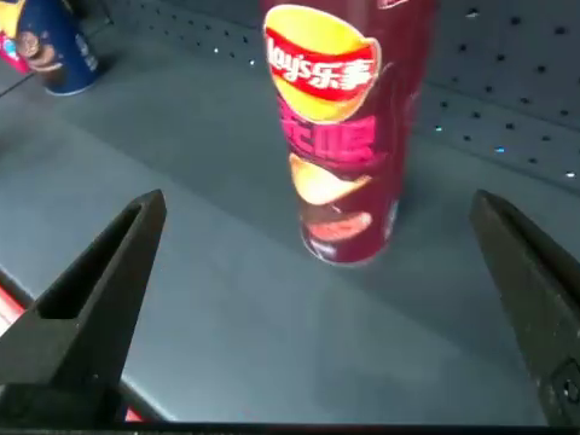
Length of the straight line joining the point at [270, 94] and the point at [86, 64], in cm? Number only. 19.3
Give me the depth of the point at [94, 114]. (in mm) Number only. 388
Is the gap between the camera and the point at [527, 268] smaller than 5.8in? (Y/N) Y
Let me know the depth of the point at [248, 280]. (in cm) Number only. 27.5
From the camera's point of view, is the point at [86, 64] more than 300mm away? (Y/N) Y
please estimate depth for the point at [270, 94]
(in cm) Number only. 38.8
